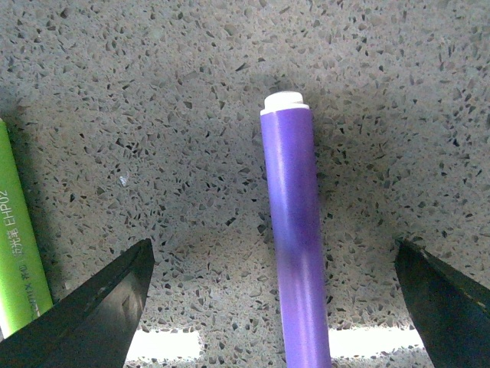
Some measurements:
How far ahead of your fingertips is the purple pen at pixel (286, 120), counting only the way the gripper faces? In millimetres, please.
9 mm
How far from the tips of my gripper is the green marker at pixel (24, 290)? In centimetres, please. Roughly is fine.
8 cm
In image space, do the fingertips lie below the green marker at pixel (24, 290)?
no
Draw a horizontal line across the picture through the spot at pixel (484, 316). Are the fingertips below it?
no
